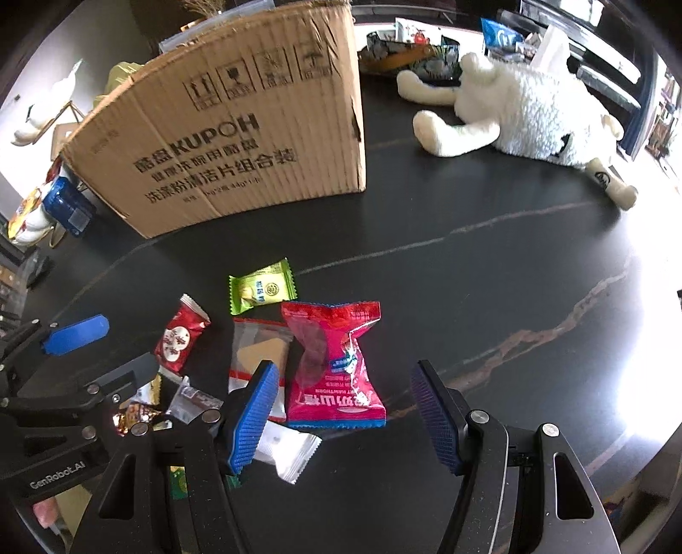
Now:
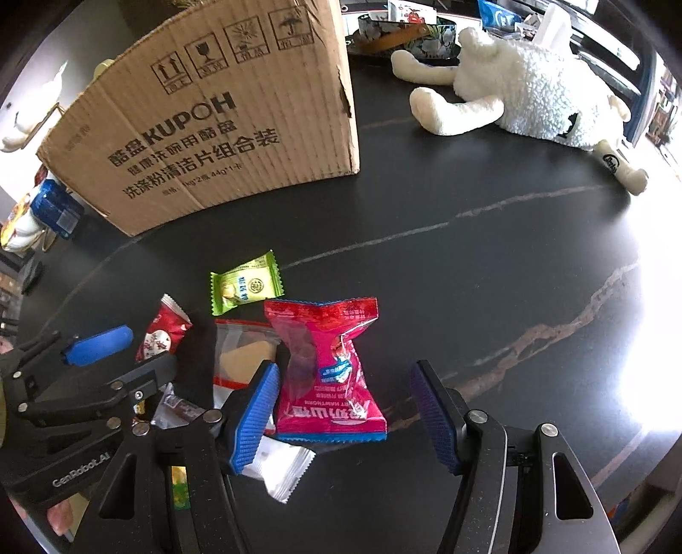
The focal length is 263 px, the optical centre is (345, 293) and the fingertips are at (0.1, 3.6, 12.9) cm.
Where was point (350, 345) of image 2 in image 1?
[355, 343]
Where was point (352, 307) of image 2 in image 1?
[359, 309]
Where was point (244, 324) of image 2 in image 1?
[260, 322]
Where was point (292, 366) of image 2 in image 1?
[305, 359]
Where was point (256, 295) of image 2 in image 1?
[272, 297]
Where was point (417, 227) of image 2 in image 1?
[416, 241]
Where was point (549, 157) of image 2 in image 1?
[543, 174]
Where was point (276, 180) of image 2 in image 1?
[290, 195]
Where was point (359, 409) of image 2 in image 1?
[362, 397]
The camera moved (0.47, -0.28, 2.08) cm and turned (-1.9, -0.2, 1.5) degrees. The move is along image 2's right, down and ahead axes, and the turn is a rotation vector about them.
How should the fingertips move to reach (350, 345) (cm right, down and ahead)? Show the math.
Match in image 1: (355, 343)
Lens distortion: too large to triangulate
Estimated depth ≈ 12.0 cm
Right of the camera = (x − centre x) × depth / focal length = (350 − 345) × 12.0 / 263 = 0.2 cm
Down from the camera = (y − centre y) × depth / focal length = (345 − 293) × 12.0 / 263 = 2.4 cm
From the fingertips = (right, down, depth) − fingertips = (0.2, 2.4, 12.0) − (0.1, 3.6, 12.9) = (0.1, -1.2, -0.9) cm
Would closing now pinch that exact spot? maybe
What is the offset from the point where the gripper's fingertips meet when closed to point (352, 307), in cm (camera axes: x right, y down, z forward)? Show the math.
Match in image 1: (359, 309)
Lens distortion: small
Without the rotation = (359, 309) rotated by (1.9, 0.2, -1.5) degrees = (360, 300)
Parallax in x = 360 − 352 = 8 px, too small to triangulate
Estimated depth ≈ 11.8 cm
Right of the camera = (x − centre x) × depth / focal length = (352 − 345) × 11.8 / 263 = 0.3 cm
Down from the camera = (y − centre y) × depth / focal length = (307 − 293) × 11.8 / 263 = 0.6 cm
From the fingertips = (right, down, depth) − fingertips = (0.3, 0.6, 11.8) − (0.1, 3.6, 12.9) = (0.2, -3.0, -1.1) cm
Would closing now pinch that exact spot? no
